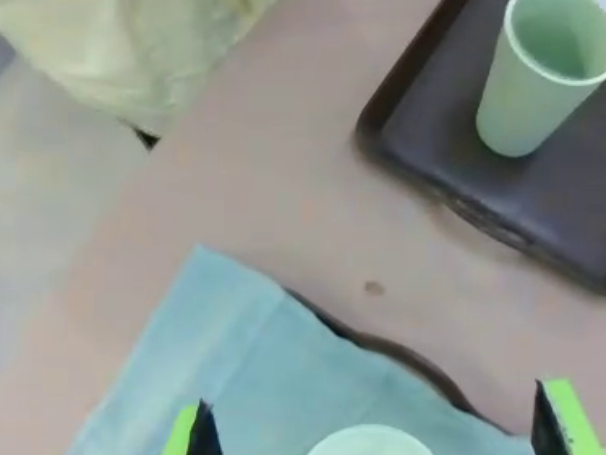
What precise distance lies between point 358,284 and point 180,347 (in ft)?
0.52

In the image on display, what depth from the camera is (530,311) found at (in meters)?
0.47

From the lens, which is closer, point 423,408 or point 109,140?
point 423,408

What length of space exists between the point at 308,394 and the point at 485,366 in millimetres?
148

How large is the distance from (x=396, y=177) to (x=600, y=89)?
0.753ft

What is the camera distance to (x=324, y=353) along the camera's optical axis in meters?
0.46

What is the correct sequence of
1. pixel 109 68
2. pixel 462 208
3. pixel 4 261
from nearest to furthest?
pixel 462 208 → pixel 109 68 → pixel 4 261

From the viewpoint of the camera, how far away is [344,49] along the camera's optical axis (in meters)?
0.55

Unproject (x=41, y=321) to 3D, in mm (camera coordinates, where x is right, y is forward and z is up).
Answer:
(-240, 498, -87)

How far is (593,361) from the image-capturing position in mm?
457

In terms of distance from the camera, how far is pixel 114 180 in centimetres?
150.9

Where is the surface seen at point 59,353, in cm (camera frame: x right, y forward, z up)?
(-22.0, 49.1, -11.4)

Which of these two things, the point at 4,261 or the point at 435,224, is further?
the point at 4,261

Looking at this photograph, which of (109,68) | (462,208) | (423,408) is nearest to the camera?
(423,408)

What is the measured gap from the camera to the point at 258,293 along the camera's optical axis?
18.35 inches

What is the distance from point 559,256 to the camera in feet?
1.55

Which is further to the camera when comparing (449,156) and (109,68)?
(109,68)

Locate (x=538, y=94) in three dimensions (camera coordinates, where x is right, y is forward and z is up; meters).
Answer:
(0.163, 0.378, 0.092)

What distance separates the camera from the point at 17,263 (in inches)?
57.60

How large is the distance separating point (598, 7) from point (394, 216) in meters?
0.24

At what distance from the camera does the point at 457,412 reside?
1.425 feet

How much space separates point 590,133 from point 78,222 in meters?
1.31

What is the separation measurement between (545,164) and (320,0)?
0.907 feet
